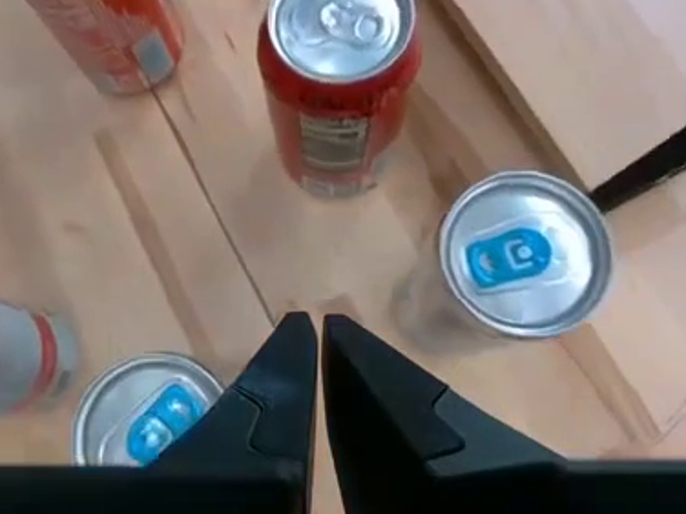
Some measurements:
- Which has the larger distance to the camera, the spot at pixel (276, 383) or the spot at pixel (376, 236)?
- the spot at pixel (376, 236)
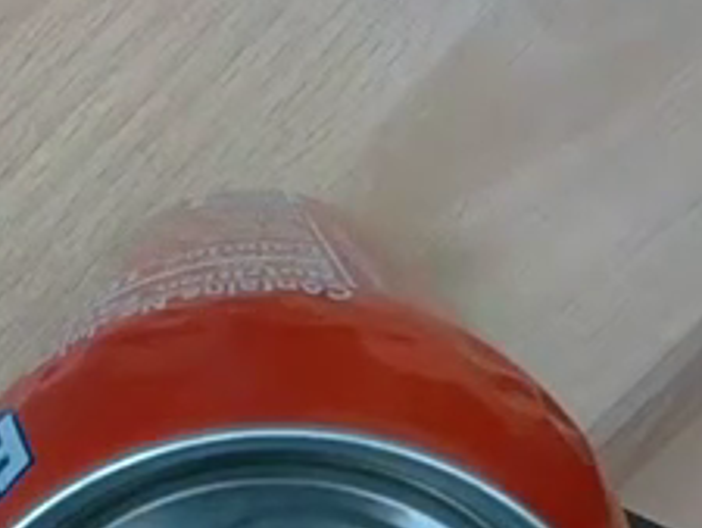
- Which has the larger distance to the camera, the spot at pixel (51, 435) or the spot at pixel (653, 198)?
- the spot at pixel (653, 198)
